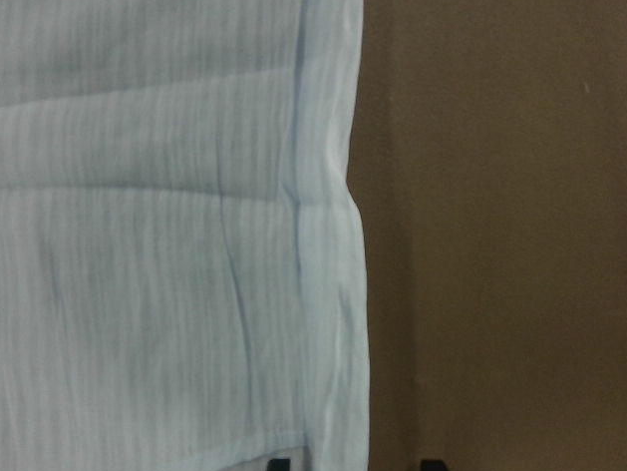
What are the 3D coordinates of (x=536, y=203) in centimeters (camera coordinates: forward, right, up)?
(15.2, 7.4, 1.1)

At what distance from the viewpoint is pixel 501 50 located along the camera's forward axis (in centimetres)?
15.1

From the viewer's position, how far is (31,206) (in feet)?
0.51

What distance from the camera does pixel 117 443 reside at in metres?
0.16

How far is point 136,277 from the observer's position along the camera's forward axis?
0.15 m

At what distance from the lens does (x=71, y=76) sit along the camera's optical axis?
154mm

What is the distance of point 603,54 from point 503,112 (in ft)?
0.12

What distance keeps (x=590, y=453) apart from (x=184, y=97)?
0.594ft

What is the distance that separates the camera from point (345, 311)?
0.504 feet

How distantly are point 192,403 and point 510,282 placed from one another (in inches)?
4.50

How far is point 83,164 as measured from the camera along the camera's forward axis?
15.4 cm

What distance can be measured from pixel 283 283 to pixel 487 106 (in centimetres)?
8.9

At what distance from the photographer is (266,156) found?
0.500ft

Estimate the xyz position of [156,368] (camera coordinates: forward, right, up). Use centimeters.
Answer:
(15.6, -5.3, -4.5)

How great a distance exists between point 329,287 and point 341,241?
0.02 meters

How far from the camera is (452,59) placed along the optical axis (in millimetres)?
151

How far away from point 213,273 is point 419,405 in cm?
8.2

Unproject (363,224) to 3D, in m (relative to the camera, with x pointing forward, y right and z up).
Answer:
(0.153, 0.017, 0.004)
